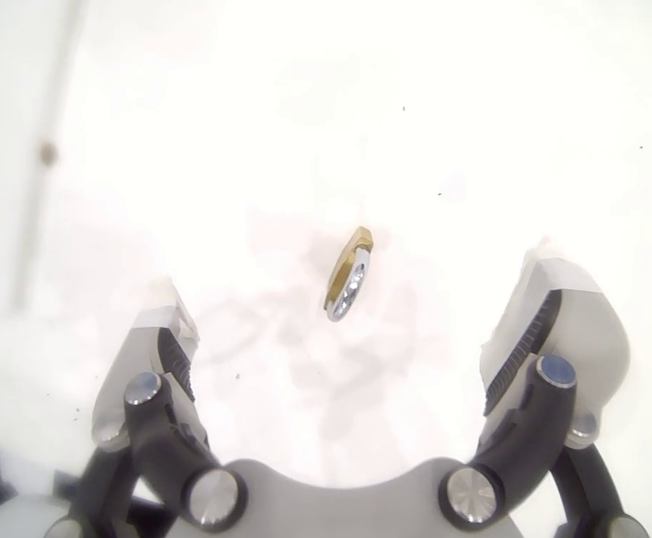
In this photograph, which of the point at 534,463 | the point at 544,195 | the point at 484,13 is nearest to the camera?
the point at 534,463

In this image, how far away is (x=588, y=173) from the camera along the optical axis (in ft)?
0.60

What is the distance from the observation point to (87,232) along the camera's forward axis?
0.711ft

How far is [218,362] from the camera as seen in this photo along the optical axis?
23.6cm

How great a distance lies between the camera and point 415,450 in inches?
9.65

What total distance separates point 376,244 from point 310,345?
80mm

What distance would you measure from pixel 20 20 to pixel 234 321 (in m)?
0.21

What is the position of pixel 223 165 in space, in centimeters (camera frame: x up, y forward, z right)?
(5.9, 20.0, -5.8)

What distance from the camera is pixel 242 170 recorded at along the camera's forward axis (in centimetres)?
20.0

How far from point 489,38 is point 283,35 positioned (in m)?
0.11

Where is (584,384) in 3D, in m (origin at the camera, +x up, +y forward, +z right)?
(-0.026, 0.070, 0.057)

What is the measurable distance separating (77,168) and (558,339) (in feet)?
0.82

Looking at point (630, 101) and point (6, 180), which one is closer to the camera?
point (630, 101)

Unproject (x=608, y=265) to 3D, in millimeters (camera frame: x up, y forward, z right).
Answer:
(2, 196, 177)

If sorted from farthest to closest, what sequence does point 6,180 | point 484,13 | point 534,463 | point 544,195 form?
point 6,180, point 544,195, point 484,13, point 534,463

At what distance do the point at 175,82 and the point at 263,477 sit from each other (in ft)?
0.66

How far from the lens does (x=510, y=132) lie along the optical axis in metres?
0.18

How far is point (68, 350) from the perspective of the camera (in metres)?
0.24

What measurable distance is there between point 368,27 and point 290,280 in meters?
0.15

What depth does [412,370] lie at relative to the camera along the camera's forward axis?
0.23m

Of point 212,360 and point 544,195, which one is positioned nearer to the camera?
point 544,195

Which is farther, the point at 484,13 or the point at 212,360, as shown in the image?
the point at 212,360

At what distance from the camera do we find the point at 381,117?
185 millimetres
